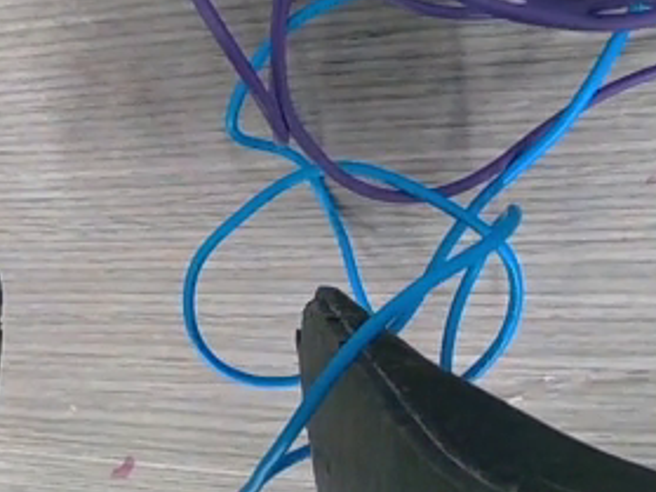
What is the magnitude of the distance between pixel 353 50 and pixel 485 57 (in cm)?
2.0

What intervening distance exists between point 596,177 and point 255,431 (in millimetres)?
94

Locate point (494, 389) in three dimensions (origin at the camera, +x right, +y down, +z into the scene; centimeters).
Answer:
(3.2, 2.8, 19.2)

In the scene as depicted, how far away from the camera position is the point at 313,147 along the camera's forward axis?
0.151 metres

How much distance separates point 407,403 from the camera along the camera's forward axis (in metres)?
0.096

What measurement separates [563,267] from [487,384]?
0.106 ft

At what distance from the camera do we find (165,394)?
206mm

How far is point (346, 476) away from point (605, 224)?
0.075 meters

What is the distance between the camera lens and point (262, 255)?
178mm

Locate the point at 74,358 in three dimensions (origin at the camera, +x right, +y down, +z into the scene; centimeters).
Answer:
(-5.7, 2.6, 20.3)

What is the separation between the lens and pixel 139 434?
0.216m

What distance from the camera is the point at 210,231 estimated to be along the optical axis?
176mm

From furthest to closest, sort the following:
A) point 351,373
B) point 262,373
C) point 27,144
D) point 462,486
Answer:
1. point 262,373
2. point 27,144
3. point 351,373
4. point 462,486

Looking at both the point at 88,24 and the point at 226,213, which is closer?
the point at 88,24

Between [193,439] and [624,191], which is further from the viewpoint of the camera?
[193,439]

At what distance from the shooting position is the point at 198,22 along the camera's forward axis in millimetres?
149

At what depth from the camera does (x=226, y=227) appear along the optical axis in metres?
0.174

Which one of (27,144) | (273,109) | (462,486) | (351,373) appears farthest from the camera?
(27,144)

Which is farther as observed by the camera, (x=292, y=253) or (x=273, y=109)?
(x=292, y=253)

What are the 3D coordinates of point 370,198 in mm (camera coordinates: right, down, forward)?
(7, -8, 167)

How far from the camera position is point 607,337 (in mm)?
180

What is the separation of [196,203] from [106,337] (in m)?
0.044

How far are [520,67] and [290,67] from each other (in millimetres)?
36
